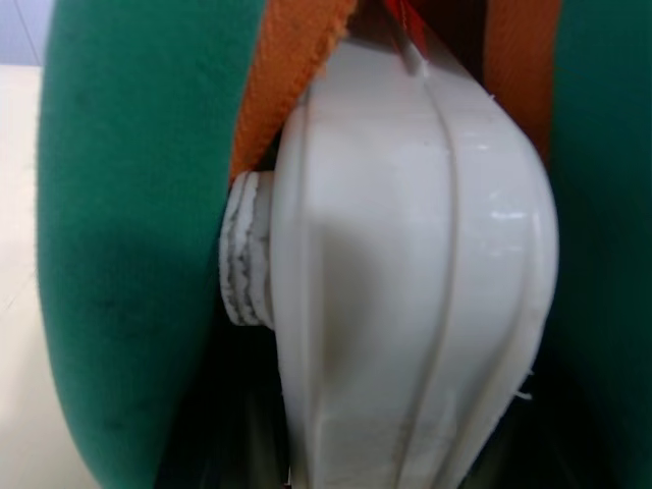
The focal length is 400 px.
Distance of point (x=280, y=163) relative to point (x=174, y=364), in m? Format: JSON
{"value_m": 0.03}
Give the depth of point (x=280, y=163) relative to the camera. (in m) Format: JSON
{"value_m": 0.06}
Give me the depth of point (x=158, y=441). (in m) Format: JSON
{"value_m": 0.07}
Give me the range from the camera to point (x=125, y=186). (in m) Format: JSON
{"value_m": 0.05}
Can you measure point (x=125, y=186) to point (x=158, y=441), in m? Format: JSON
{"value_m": 0.04}
